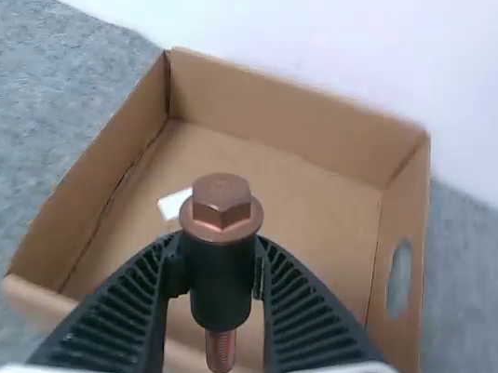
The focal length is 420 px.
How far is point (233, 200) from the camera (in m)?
0.109
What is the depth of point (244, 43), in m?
0.354
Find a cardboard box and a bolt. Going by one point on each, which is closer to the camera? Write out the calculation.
Cardboard box: at (337, 169), depth ≈ 32.9 cm
Bolt: at (221, 342), depth ≈ 14.0 cm
Comparison: 14.0 < 32.9
Closer to the camera: bolt
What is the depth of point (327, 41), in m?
0.320
